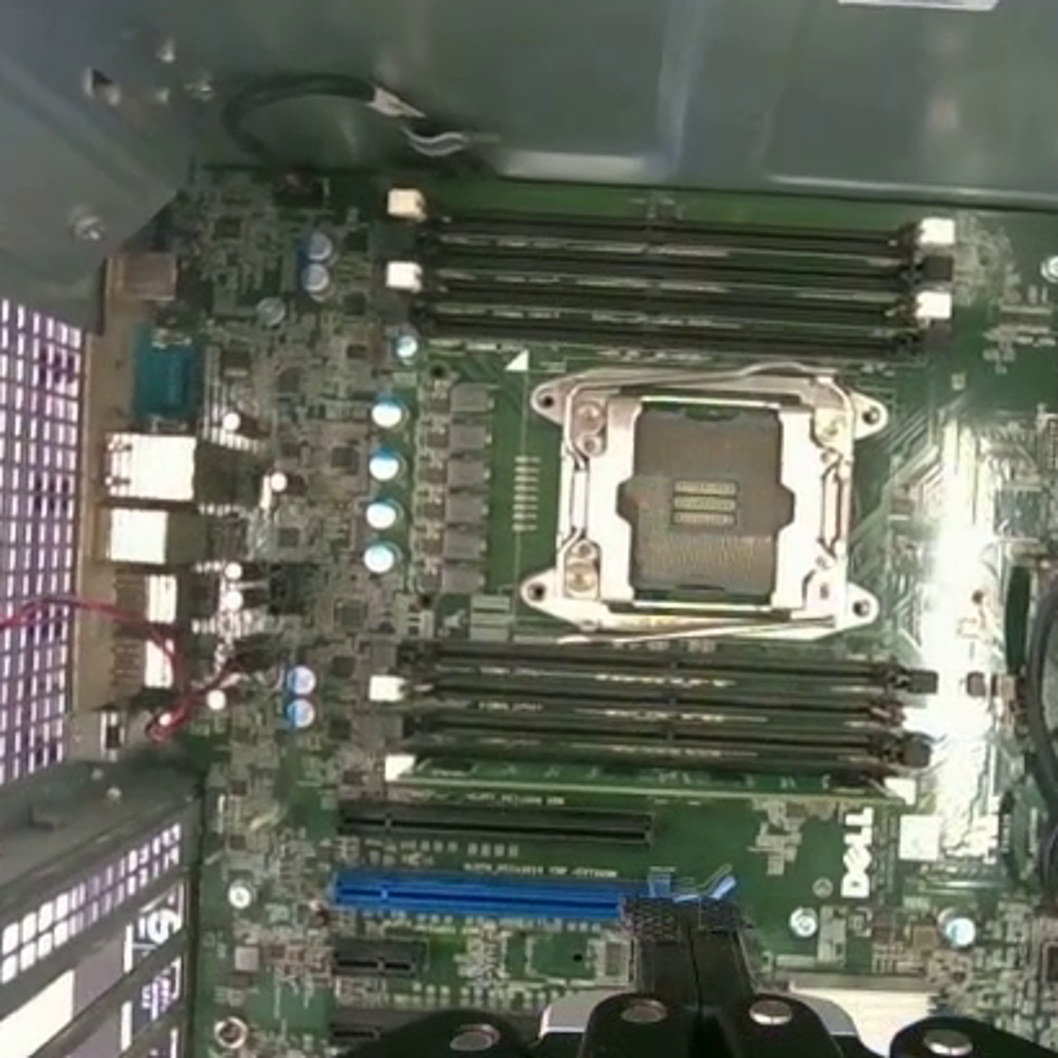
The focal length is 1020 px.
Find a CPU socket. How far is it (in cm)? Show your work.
Location: (702, 526)
Opposite edges: (704, 373), (704, 635)
Size in pixels = 635 - 373 = 262 px
True size ≈ 7.6 cm
Depth = focal length · true size / size in pixels = 1020 · 7.6 / 262 = 29.6 cm
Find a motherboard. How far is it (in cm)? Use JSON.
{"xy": [604, 539], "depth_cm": 29.1}
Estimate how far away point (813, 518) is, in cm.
29.4
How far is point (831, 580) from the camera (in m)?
0.29
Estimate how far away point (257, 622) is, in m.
0.30
